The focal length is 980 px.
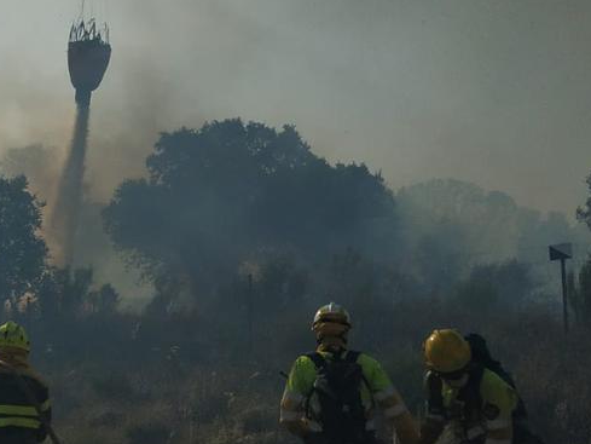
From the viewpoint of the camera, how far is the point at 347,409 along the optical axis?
6.78 m

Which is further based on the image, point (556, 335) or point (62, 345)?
point (62, 345)

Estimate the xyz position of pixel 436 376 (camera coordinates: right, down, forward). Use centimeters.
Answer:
(94, 104, 686)

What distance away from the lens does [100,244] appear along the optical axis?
62499mm

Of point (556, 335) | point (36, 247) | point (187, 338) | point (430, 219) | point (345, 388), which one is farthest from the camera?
point (430, 219)

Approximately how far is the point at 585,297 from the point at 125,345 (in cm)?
1720

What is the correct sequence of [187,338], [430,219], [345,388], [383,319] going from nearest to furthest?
[345,388], [383,319], [187,338], [430,219]

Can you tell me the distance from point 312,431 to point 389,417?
0.53 m

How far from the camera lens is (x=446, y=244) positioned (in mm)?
72097

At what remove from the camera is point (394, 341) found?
25145 mm

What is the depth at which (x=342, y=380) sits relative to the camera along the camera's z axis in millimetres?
6811

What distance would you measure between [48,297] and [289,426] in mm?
37067

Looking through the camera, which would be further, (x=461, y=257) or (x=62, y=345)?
(x=461, y=257)

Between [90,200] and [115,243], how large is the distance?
5021 mm

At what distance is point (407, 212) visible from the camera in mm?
77803

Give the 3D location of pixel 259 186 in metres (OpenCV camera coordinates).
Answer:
(-2.28, -2.16, 60.60)

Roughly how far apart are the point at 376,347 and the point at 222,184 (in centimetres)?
3788

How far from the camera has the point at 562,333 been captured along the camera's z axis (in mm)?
22023

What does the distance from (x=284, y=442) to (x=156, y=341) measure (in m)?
21.4

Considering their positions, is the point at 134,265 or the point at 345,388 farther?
the point at 134,265

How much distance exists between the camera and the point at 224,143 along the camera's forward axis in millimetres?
62604

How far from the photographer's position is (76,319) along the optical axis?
39288 millimetres

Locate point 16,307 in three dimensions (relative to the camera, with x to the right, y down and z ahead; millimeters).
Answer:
(-12989, 4026, 44750)
